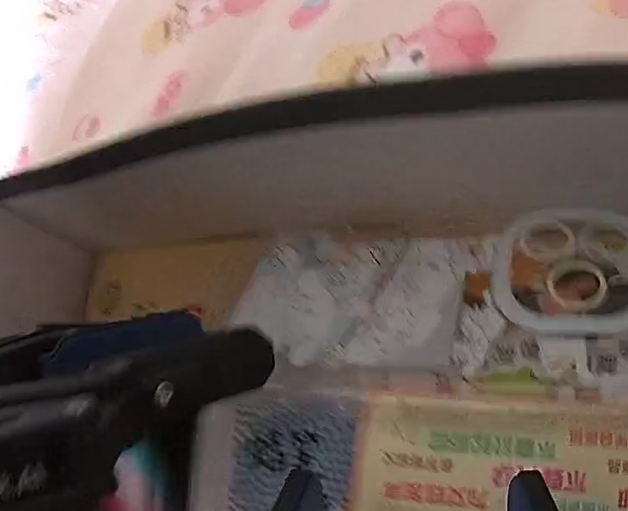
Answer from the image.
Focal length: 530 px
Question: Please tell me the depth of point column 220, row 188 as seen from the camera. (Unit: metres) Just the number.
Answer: 0.180

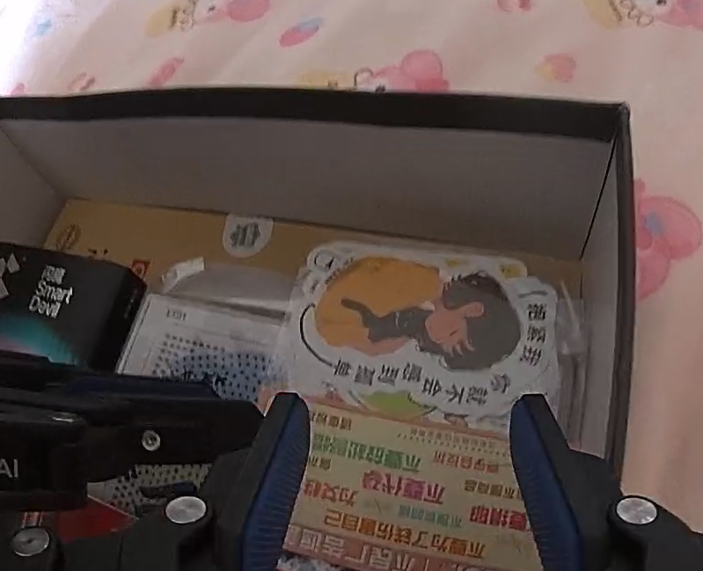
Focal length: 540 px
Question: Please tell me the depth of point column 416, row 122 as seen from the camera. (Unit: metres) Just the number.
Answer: 0.160

